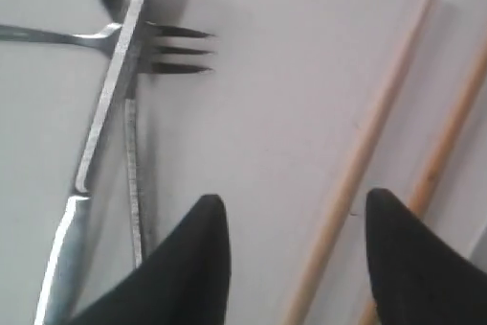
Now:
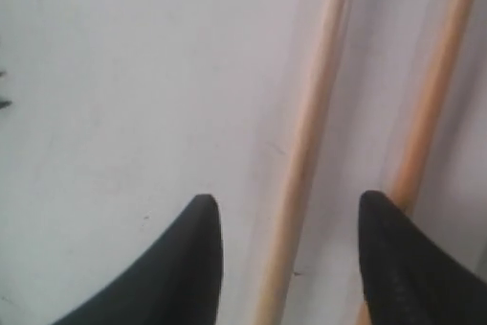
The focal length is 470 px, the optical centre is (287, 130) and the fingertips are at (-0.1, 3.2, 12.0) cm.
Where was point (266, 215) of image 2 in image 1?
[337, 172]
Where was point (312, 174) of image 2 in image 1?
[373, 149]
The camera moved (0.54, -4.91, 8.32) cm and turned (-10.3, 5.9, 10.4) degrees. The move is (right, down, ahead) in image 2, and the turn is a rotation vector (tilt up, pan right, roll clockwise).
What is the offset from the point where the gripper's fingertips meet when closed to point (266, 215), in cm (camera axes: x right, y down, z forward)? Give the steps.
In image 1: (337, 172)
Lens distortion: small
Corrected for the turn = (337, 172) rotated by (10.3, -5.9, -10.4) degrees = (288, 82)
Parallax in y = 82 - 215 = -133 px
Pixels from centre = 82 - 130 = -48 px
Depth = (focal length * move down - pixels from centre * move ahead) / parallax = (470 * (-4.91) - (-48) * 8.32) / (-133) = (-2307.7 - (-399.36)) / (-133) = -1908.34 / (-133) = 14.3 cm
Right of the camera = (x - centre x) * depth / focal length = (266 - 287) * 14.3 / 470 = -0.6 cm
Down from the camera = (y - centre y) * depth / focal length = (215 - 130) * 14.3 / 470 = 2.6 cm
Offset = (right, down, depth) - fingertips = (-0.6, 2.6, 14.3) - (-0.1, 3.2, 12.0) = (-0.5, -0.6, 2.3) cm
Between the fingers? no
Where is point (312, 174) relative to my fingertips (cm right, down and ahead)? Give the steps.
In image 1: (373, 149)
Lens distortion: small
Corrected for the turn = (373, 149) rotated by (10.3, -5.9, -10.4) degrees = (319, 53)
Parallax in y = 53 - 174 = -121 px
Pixels from centre = 53 - 130 = -77 px
Depth = (focal length * move down - pixels from centre * move ahead) / parallax = (470 * (-4.91) - (-77) * 8.32) / (-121) = (-2307.7 - (-640.64)) / (-121) = -1667.06 / (-121) = 13.8 cm
Right of the camera = (x - centre x) * depth / focal length = (312 - 287) * 13.8 / 470 = 0.7 cm
Down from the camera = (y - centre y) * depth / focal length = (174 - 130) * 13.8 / 470 = 1.3 cm
Offset = (right, down, depth) - fingertips = (0.7, 1.3, 13.8) - (-0.1, 3.2, 12.0) = (0.8, -1.9, 1.8) cm
Between the fingers? no
